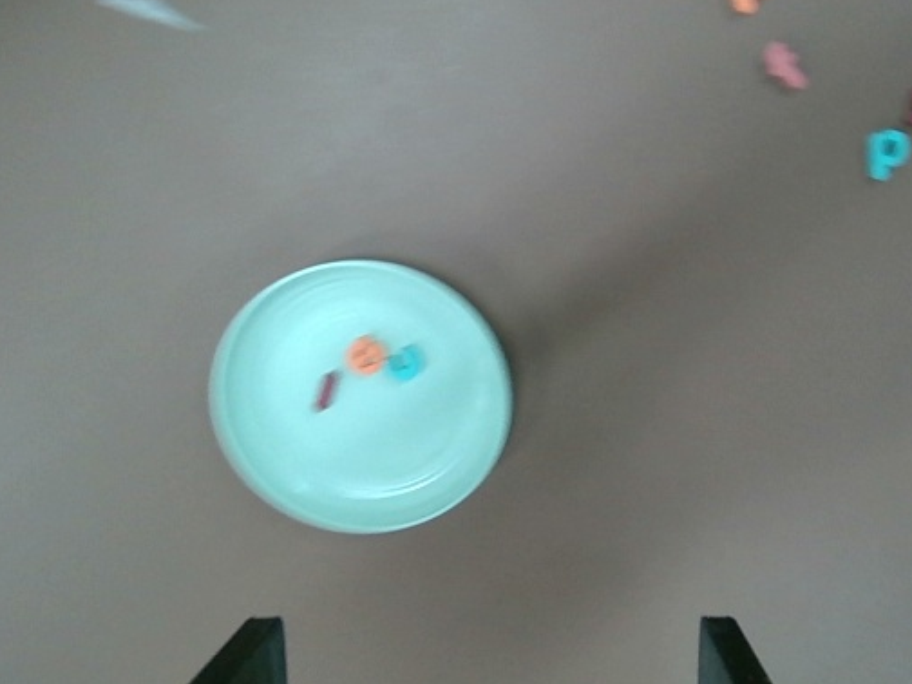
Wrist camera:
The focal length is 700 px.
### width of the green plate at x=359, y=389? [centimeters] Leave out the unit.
20.1

